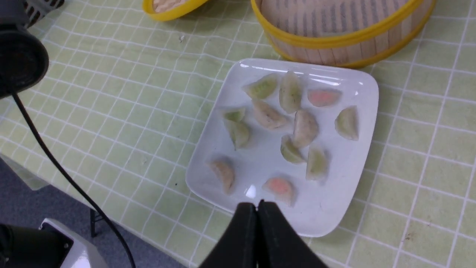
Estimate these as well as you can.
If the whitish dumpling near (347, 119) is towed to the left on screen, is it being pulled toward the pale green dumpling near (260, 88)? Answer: Yes
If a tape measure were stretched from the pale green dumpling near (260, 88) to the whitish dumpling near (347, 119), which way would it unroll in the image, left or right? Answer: Right
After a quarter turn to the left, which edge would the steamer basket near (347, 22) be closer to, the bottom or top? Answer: Top
